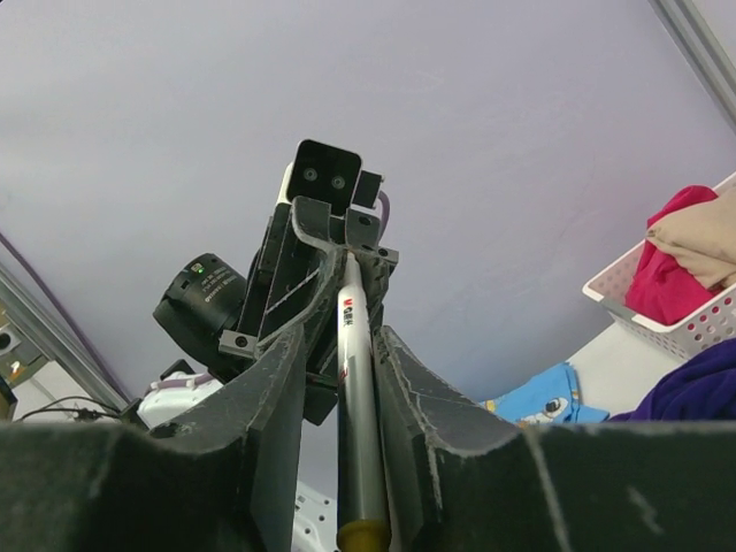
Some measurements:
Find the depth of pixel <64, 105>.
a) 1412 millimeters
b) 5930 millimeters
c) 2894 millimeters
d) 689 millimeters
d) 689 millimeters
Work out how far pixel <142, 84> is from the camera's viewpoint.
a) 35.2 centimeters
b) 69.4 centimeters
b) 69.4 centimeters
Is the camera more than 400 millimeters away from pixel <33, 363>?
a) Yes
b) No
a) Yes
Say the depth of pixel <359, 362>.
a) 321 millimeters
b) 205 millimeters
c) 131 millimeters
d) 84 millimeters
c) 131 millimeters
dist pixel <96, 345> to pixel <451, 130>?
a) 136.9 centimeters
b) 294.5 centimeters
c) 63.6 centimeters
c) 63.6 centimeters
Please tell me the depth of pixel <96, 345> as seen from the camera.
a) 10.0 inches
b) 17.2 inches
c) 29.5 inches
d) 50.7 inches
c) 29.5 inches
